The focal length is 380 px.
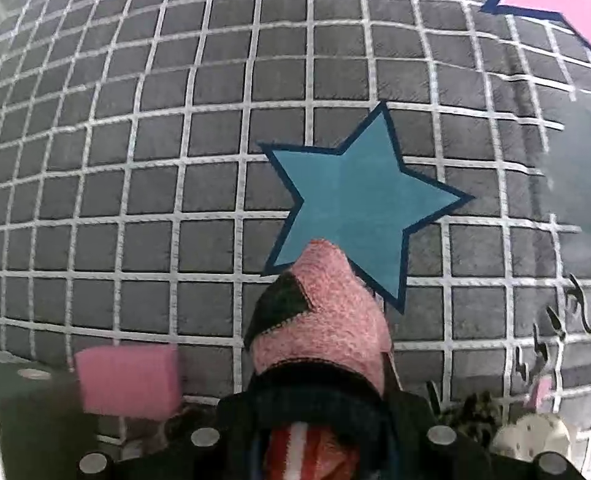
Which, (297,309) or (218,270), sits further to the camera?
(218,270)

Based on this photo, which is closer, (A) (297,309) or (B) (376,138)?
(A) (297,309)

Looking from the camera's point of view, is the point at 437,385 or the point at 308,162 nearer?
the point at 437,385

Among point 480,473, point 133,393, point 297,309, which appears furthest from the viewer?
point 133,393

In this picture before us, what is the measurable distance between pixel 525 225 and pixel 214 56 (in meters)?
0.252

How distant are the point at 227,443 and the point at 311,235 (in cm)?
16.2

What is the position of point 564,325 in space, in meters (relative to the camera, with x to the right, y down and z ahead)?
(0.179, 0.054, 0.199)

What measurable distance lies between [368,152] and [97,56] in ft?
0.813

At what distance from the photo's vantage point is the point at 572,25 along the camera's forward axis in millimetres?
238

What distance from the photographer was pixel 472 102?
0.232m

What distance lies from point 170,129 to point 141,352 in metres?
0.150

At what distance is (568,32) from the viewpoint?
0.237 m

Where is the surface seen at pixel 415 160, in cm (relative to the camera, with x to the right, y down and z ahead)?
(7.6, -5.2, 23.0)

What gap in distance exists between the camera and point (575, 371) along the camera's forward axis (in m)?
0.192

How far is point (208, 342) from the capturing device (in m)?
0.221

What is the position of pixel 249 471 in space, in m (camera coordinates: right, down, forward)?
(-0.010, 0.048, 0.068)

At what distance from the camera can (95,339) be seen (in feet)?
0.742

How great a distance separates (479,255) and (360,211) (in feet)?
0.264

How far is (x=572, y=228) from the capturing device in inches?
8.32

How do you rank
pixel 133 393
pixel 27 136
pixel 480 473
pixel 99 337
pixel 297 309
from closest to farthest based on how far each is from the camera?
pixel 480 473 < pixel 297 309 < pixel 133 393 < pixel 99 337 < pixel 27 136

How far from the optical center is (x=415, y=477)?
0.211 ft

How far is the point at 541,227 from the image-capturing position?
213mm

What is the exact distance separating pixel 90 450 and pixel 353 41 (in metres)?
0.345
